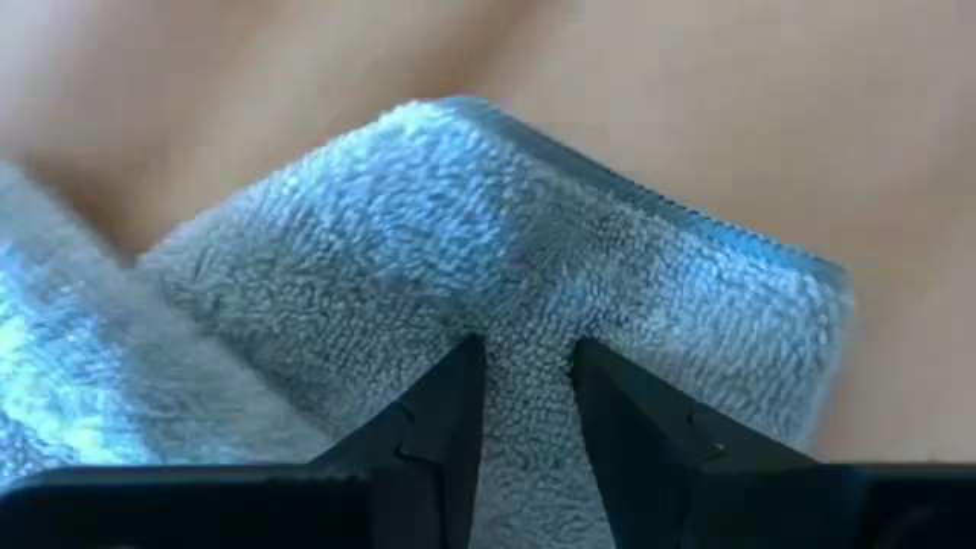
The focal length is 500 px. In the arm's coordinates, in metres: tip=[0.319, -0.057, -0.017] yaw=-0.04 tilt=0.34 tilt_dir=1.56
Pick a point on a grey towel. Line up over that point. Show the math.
Grey towel: at (504, 250)
Spot straight below the gripper: (537, 365)
Error right in the picture: about -0.007 m
Error up in the picture: about 0.025 m
Picture right, in the arm's axes = (cos(yaw), sin(yaw)) = (cos(-0.04), sin(-0.04)) = (0.999, -0.040)
Picture up, in the arm's axes = (-sin(yaw), cos(yaw)) = (0.040, 0.999)
Move = error right * picture right + error up * picture up = -0.007 * (0.999, -0.040) + 0.025 * (0.040, 0.999) = (-0.006, 0.025) m
Target = tip + move = (0.319, -0.057) + (-0.006, 0.025) = (0.313, -0.032) m
Length of the move = sqrt((-0.006)^2 + 0.025^2) = 0.026 m
Lined up before the move (within 0.02 m)? 0.026 >= 0.02, so no
